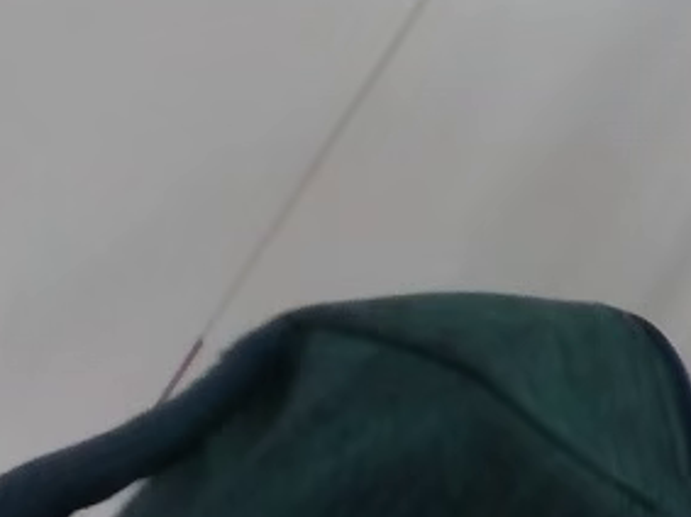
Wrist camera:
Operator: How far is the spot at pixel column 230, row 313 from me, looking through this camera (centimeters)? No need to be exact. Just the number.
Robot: 69
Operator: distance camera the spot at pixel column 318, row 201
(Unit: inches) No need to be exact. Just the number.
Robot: 28
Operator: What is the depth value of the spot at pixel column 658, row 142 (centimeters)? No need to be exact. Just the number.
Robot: 101
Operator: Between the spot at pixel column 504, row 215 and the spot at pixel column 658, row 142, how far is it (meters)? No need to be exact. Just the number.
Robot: 0.19
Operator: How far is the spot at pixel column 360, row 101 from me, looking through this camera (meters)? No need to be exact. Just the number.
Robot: 0.68
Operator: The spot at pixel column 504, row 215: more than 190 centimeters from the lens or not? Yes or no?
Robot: no
